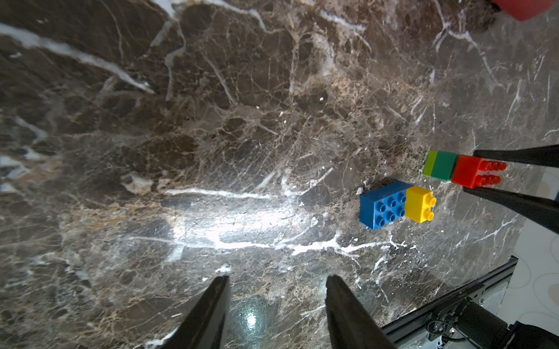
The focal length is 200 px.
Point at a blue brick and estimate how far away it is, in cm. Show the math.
Location: (383, 202)
Edge pixels: (360, 215), (406, 197)
Apparent size = √((406 − 360)² + (215 − 197)²) = 49 px
Real size ≈ 5.5 cm
Distance from the camera = focal length × real size ÷ apparent size = 200 × 5.5 ÷ 49 = 22.4 cm
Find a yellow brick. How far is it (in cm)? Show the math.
Location: (422, 200)
Edge pixels: (417, 221), (422, 188)
Apparent size = √((422 − 417)² + (221 − 188)²) = 33 px
Real size ≈ 3.5 cm
Distance from the camera = focal length × real size ÷ apparent size = 200 × 3.5 ÷ 33 = 21.2 cm
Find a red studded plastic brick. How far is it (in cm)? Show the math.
Location: (474, 171)
Edge pixels: (455, 169), (500, 177)
Apparent size = √((500 − 455)² + (177 − 169)²) = 46 px
Real size ≈ 5.1 cm
Distance from the camera = focal length × real size ÷ apparent size = 200 × 5.1 ÷ 46 = 22.2 cm
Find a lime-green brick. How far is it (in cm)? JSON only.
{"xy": [431, 156], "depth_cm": 25.1}
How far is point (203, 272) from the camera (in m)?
0.160
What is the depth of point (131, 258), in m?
0.135
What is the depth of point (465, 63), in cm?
24.3
